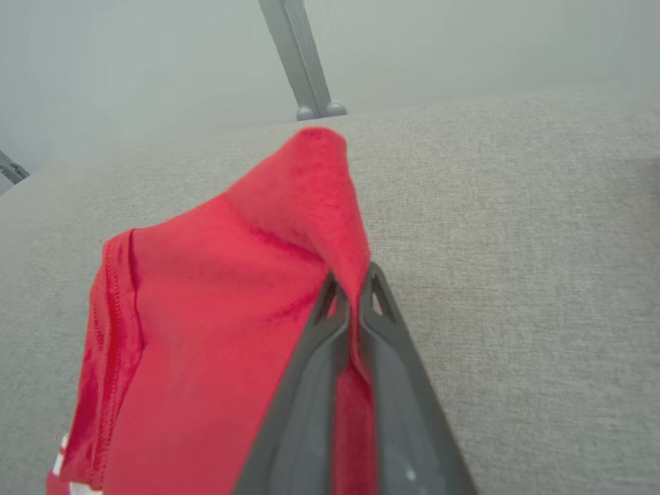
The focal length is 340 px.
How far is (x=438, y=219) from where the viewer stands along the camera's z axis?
22.9 cm

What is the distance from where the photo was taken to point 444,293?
0.193m

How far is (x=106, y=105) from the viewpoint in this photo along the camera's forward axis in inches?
32.02

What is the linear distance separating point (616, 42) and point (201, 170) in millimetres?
626

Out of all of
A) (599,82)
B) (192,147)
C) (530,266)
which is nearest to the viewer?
(530,266)

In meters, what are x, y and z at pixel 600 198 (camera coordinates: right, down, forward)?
(0.174, -0.032, 0.207)

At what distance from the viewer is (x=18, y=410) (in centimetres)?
23.3

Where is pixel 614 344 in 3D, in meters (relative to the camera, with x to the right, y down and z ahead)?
(0.136, 0.046, 0.153)

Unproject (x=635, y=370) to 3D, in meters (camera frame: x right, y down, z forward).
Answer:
(0.139, 0.056, 0.144)

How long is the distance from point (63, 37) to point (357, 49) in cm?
62.2

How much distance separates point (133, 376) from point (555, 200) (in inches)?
10.61

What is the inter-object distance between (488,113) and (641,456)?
27.8 centimetres

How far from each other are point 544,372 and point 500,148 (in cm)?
18.0

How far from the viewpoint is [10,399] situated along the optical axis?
24.1 centimetres

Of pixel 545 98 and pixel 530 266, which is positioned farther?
pixel 545 98

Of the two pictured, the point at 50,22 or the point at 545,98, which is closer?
the point at 545,98

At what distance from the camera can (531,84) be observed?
549mm

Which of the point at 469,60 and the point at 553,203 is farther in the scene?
the point at 469,60

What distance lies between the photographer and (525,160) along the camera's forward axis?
0.809ft

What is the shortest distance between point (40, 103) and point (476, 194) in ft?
3.567

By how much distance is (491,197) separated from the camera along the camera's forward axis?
23.0 centimetres

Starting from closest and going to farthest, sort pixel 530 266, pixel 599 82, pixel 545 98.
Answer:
pixel 530 266
pixel 545 98
pixel 599 82

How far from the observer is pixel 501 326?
17.3 cm
